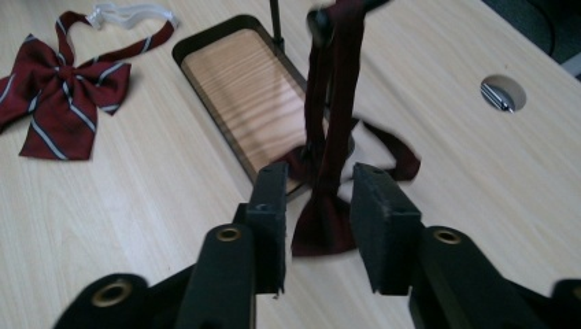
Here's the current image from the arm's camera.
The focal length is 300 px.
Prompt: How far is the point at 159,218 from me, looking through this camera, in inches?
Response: 10.6 inches

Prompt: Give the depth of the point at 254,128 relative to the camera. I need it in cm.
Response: 29.3 centimetres

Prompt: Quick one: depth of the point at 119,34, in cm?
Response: 34.7 centimetres

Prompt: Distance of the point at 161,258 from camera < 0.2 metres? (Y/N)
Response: N

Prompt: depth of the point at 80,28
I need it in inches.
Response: 13.8 inches

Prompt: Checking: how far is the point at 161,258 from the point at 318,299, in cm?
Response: 13.8 centimetres

